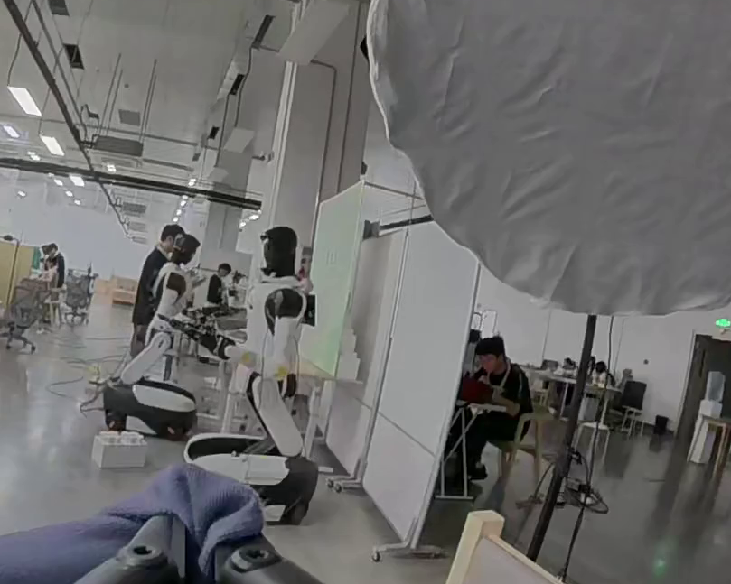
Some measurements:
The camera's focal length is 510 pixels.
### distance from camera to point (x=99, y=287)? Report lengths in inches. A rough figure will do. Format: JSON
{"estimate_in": 242}

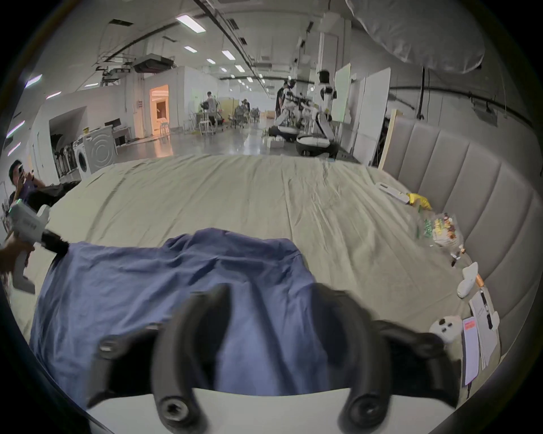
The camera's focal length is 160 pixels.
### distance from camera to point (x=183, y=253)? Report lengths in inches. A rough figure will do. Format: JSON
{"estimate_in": 9}

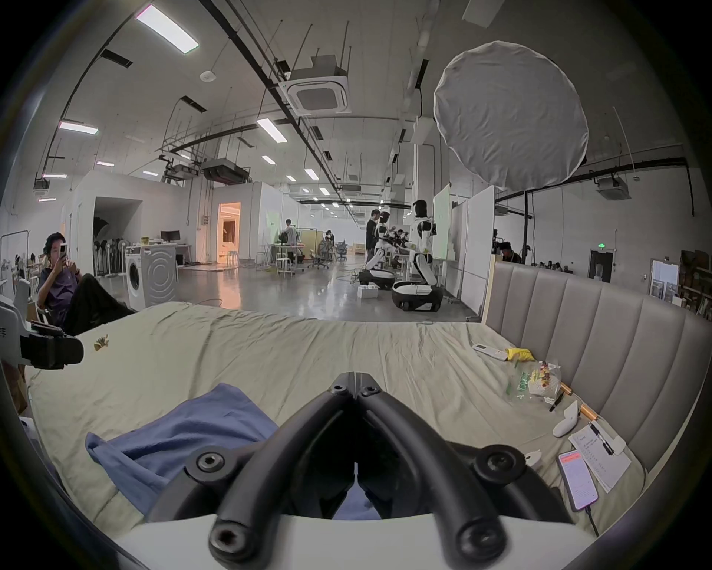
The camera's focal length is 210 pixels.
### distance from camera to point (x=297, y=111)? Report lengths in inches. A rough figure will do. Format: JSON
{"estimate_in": 111}

